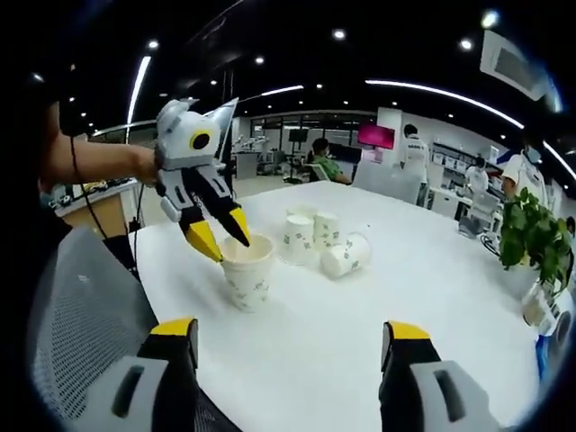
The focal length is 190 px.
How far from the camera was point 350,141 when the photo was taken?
4750mm

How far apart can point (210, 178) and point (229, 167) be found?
566 mm

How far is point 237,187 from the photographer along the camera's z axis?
391.4cm

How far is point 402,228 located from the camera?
60.0 cm

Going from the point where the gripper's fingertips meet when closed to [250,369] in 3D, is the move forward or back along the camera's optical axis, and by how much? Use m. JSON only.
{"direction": "forward", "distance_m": 0.047}

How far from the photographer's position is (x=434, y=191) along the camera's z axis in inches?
80.85

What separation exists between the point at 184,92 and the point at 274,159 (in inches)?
126.85

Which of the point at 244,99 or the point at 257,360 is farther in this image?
the point at 244,99

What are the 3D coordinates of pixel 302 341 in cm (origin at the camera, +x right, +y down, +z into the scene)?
(1.9, 14.3, 21.7)

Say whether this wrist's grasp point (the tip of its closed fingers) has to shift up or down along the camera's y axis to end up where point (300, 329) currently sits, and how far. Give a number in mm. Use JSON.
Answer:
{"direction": "down", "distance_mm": 80}

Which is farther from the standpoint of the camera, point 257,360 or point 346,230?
point 346,230

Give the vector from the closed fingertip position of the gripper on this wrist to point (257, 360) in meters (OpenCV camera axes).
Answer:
(-0.048, 0.099, 0.060)

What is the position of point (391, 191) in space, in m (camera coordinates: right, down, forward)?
(0.637, -0.250, 1.040)

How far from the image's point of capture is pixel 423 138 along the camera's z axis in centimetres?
343.9

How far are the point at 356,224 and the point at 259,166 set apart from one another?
199.30 inches

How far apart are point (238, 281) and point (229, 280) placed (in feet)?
0.046

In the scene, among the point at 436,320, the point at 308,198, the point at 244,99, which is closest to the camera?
the point at 436,320

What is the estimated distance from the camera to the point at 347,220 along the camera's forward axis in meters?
0.619

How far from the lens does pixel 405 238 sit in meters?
0.521

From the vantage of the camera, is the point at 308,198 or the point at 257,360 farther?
the point at 308,198

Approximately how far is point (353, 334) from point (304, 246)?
190 mm

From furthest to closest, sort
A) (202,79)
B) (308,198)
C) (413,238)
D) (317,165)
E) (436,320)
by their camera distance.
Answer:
(202,79)
(317,165)
(308,198)
(413,238)
(436,320)

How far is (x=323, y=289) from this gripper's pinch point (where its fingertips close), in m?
0.198

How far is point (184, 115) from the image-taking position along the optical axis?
0.541 ft

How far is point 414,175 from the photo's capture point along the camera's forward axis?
0.942 metres

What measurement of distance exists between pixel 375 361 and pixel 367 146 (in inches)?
132.75

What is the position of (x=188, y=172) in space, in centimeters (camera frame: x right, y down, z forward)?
(-13.0, -7.7, 21.5)
